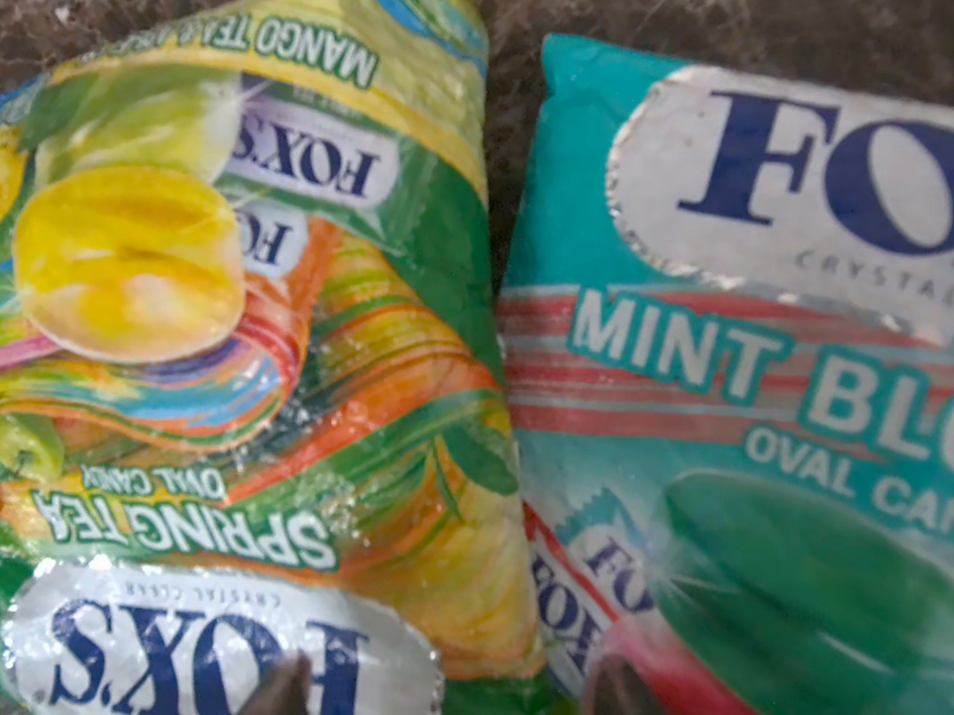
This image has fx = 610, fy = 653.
Always grabbing the rightmost remaining item in view, which of the yellow-green pouch @ (228, 372) or the teal pouch @ (901, 468) gets picked second?
[A] the teal pouch [B] the yellow-green pouch
Answer: B
After the wrist spins the camera half a turn around its viewing axis, where would the yellow-green pouch @ (228, 372) be relative to the teal pouch @ (901, 468): left or right?
[A] right [B] left
Answer: A
